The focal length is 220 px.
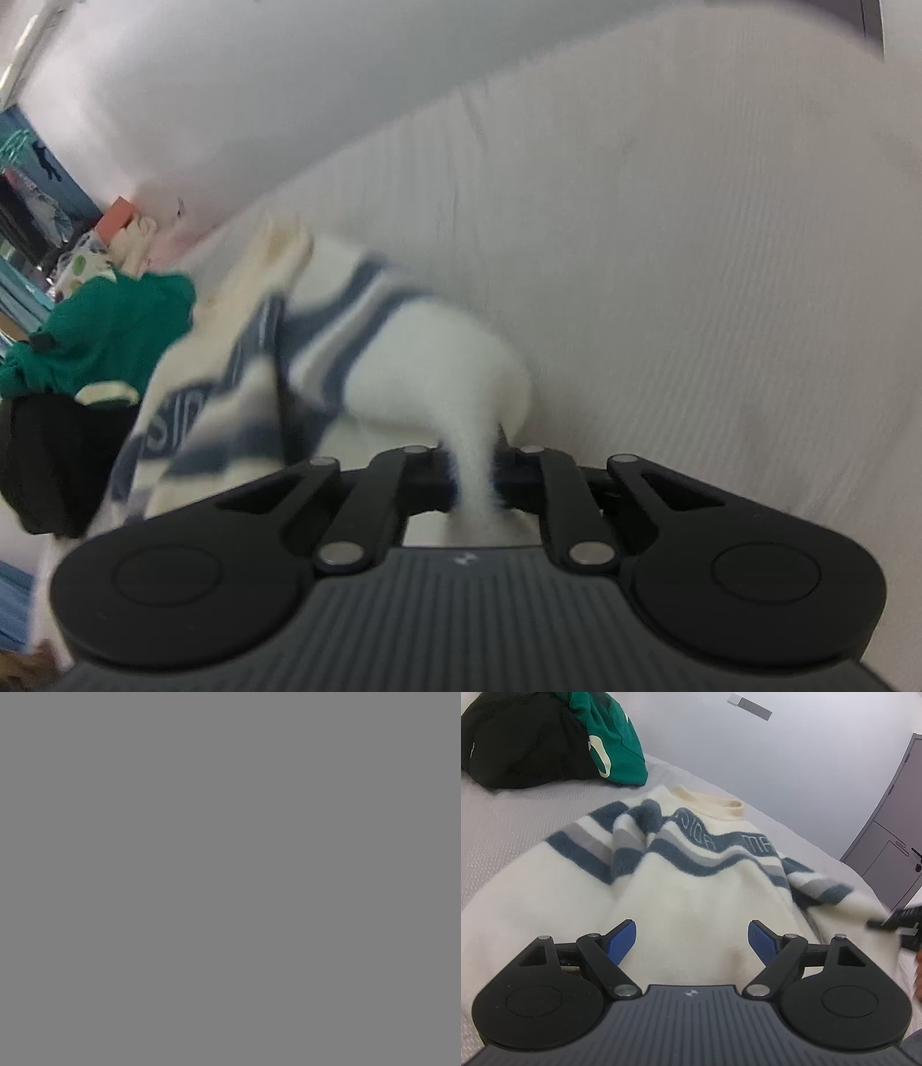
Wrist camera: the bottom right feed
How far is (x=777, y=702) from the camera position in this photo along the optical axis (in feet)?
4.047

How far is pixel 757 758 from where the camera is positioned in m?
1.506

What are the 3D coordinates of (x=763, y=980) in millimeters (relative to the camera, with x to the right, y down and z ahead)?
(24, 34, 66)

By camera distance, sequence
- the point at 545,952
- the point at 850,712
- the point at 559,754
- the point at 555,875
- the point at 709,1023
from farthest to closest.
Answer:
the point at 850,712, the point at 559,754, the point at 555,875, the point at 545,952, the point at 709,1023

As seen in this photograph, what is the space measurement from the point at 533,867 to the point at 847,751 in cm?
203.9

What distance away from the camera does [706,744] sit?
5.036 feet

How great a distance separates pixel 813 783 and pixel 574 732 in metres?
1.719

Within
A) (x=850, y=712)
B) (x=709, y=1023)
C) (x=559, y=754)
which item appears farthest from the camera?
(x=850, y=712)

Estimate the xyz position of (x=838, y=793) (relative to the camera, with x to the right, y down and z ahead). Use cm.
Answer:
(120.2, -68.5, 145.6)

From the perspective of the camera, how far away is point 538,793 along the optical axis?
33.9 centimetres

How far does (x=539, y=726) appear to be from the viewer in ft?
0.937

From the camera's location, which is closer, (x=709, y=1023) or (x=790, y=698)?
(x=709, y=1023)

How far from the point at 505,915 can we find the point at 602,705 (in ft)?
1.608

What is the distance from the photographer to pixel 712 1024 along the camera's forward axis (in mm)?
49

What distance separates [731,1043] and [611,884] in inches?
9.65

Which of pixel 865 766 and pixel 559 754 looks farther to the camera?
pixel 865 766

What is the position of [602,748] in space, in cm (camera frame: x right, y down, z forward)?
(-20.4, -29.7, 42.1)

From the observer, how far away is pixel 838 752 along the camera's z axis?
129.1cm

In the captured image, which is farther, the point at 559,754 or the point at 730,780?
the point at 730,780

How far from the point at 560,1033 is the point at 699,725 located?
1.894m

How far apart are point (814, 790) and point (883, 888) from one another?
92.6cm

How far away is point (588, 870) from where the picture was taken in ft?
0.863

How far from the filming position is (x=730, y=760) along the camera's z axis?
1564 mm
